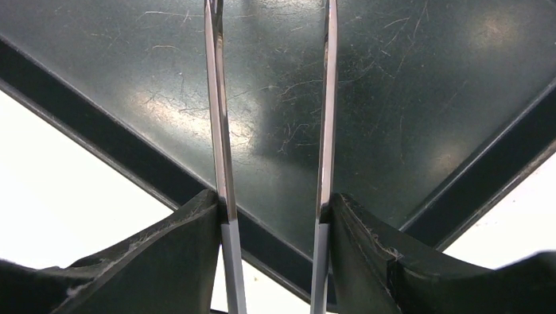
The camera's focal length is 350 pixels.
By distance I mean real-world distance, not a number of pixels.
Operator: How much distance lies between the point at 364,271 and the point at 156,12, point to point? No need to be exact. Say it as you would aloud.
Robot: Nineteen centimetres.
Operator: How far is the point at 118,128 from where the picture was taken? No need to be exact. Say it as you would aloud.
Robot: Twenty-two centimetres.
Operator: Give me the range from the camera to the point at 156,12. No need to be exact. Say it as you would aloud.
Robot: Twenty centimetres.
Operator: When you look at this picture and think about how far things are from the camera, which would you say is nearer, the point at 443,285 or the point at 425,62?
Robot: The point at 443,285.
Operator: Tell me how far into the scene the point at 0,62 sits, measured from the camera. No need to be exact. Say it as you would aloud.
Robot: Twenty centimetres.
